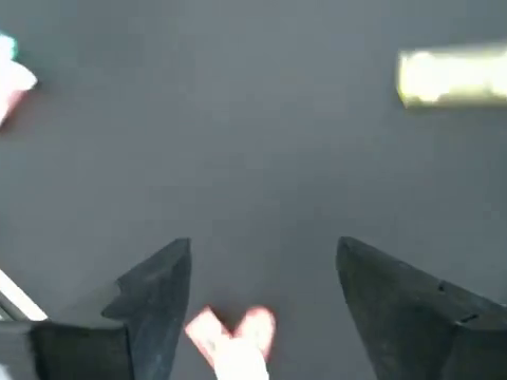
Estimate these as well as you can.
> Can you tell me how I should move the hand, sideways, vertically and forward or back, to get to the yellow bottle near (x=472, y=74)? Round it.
12 cm right, 5 cm up, 10 cm forward
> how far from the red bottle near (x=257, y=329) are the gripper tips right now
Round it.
14 cm
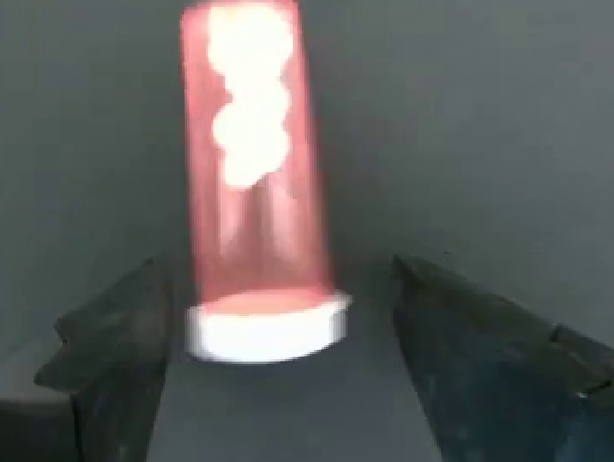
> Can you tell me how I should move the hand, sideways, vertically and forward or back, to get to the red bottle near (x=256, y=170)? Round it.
1 cm left, 2 cm up, 0 cm forward
